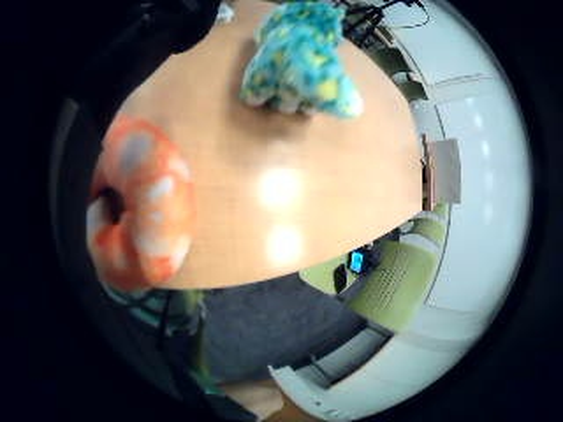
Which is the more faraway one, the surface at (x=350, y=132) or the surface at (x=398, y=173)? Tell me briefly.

The surface at (x=398, y=173) is more distant.

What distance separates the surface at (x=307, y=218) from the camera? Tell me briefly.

Close to 12.2 cm.

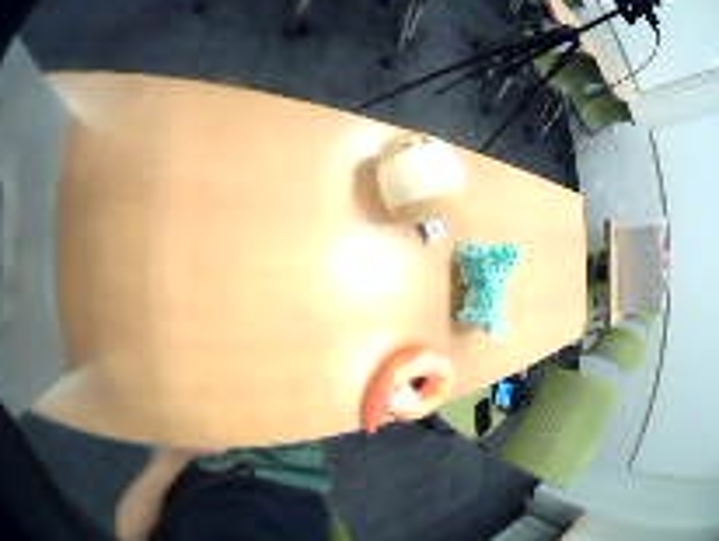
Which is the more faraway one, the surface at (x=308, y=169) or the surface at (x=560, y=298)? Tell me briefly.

The surface at (x=560, y=298) is more distant.

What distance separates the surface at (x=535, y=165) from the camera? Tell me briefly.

Close to 175.6 cm.

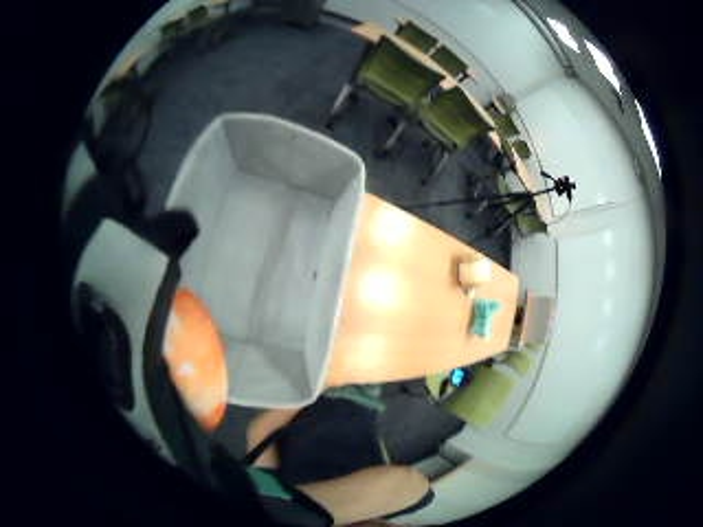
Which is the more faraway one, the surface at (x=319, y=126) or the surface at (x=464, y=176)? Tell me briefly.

The surface at (x=464, y=176) is more distant.

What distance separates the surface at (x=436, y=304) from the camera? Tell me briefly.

Close to 44.4 cm.

